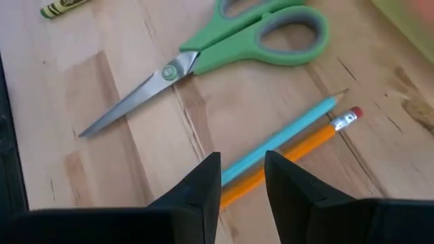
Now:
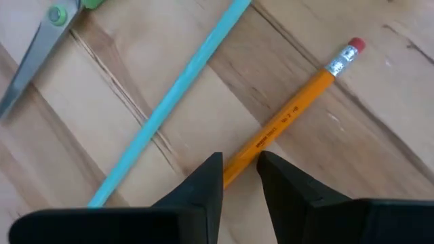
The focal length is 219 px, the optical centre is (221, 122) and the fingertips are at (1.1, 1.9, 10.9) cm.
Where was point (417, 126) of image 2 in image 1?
out of view
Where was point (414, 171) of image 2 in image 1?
out of view
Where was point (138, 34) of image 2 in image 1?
[226, 104]
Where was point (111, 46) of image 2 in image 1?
[201, 107]
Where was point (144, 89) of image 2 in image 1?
[218, 147]
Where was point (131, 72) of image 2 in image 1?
[211, 131]
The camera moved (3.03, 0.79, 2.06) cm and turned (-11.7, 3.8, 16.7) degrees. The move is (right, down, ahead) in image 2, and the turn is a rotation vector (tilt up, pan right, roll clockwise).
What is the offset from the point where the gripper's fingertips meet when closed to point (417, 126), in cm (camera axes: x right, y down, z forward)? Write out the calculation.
Match in image 1: out of view, so can't triangulate
Depth: about 9.8 cm
Right of the camera = (x - centre x) * depth / focal length = (417 - 221) * 9.8 / 219 = 8.8 cm
Down from the camera = (y - centre y) * depth / focal length = (126 - 122) * 9.8 / 219 = 0.2 cm
From the fingertips = (right, down, depth) - fingertips = (8.8, 0.2, 9.8) - (1.1, 1.9, 10.9) = (7.7, -1.7, -1.1) cm
Is that point where the fingertips would close? no
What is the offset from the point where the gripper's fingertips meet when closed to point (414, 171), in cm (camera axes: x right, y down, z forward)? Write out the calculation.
Match in image 1: out of view, so can't triangulate
Depth: about 9.9 cm
Right of the camera: about 8.9 cm
Down from the camera: about 2.2 cm
From the fingertips = (right, down, depth) - fingertips = (8.9, 2.2, 9.9) - (1.1, 1.9, 10.9) = (7.8, 0.3, -1.0) cm
Is that point where the fingertips would close? no
